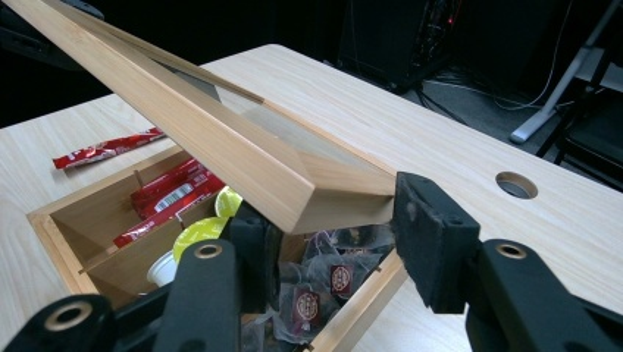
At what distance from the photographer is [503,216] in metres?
0.36

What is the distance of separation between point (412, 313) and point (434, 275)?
0.23 m

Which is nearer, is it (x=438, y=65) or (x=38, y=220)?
(x=38, y=220)

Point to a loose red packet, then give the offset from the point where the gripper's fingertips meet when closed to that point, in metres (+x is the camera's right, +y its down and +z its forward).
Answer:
[106,148], offset (-0.262, -0.040, 0.281)

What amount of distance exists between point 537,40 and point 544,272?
1.80 metres

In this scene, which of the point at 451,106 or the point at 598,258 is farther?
the point at 451,106

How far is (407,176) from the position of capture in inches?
3.81

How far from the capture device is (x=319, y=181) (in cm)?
7.3

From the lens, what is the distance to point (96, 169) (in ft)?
1.26

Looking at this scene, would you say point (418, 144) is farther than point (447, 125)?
No

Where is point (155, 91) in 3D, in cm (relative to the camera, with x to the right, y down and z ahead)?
(-4.4, -2.4, 9.1)

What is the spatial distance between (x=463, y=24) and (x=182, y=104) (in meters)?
2.19

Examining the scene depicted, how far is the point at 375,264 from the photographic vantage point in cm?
23.5

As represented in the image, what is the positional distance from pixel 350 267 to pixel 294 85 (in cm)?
41.2

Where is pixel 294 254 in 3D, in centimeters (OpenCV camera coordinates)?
(-1.3, 6.4, 26.1)

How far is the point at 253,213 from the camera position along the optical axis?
7.8cm

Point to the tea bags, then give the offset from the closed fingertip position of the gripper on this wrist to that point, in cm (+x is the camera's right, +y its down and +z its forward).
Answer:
[331,282], offset (0.6, 6.9, 11.4)

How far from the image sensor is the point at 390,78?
71.03 inches

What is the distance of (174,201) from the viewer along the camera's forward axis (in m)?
0.27
